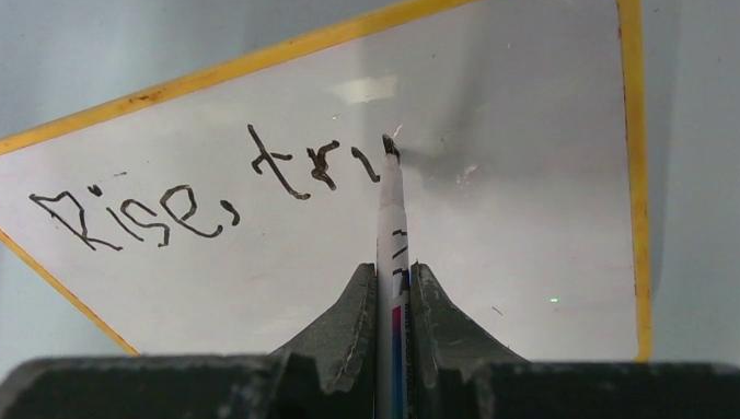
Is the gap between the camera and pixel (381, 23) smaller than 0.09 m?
no
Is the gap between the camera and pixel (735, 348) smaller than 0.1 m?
no
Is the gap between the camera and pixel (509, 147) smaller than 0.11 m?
no
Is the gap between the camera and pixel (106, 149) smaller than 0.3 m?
yes
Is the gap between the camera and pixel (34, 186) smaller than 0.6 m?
yes
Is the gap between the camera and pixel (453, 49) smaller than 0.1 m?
no
